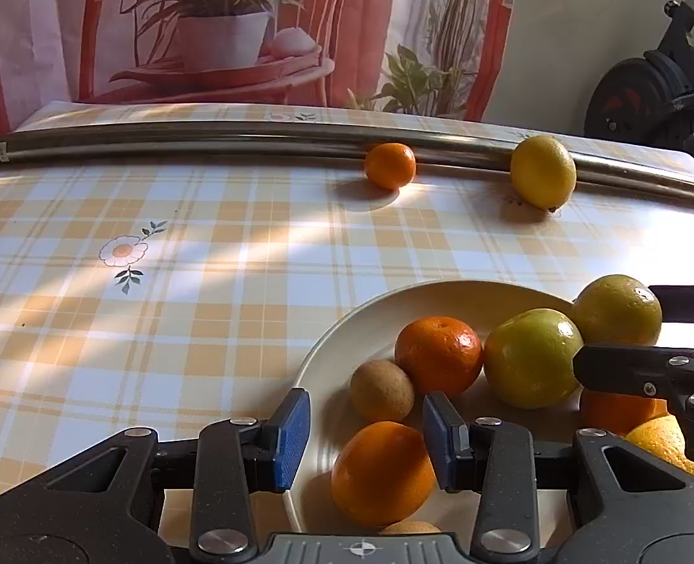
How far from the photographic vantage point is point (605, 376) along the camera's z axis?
156 millimetres

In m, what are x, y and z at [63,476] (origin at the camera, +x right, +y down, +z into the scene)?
(-0.053, 0.035, 0.072)

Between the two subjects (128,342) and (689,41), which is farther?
(689,41)

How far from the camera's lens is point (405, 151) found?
13.62 inches

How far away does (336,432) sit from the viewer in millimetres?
187

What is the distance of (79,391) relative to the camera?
0.195m

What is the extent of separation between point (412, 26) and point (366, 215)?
0.657 m

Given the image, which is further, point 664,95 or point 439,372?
point 664,95

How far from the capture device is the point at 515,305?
0.791 feet

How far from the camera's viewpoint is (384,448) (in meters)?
0.154

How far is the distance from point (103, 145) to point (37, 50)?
0.262 m

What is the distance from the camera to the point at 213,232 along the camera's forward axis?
298 mm

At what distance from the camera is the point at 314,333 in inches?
9.52

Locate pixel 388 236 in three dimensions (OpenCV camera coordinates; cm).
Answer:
(2.7, -3.0, 31.5)

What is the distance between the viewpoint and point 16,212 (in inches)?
11.55

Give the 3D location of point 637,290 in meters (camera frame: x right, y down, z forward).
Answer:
(0.135, 0.004, 0.195)

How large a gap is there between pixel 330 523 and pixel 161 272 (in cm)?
17.4

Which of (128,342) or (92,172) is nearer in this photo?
(128,342)

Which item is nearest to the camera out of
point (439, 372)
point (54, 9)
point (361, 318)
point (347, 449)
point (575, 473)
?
point (575, 473)

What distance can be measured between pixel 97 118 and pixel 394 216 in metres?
0.334

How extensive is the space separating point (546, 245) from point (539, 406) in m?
0.168

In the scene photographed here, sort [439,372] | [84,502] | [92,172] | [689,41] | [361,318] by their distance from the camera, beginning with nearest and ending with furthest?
[84,502] → [439,372] → [361,318] → [92,172] → [689,41]

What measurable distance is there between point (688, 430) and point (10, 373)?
0.913 ft
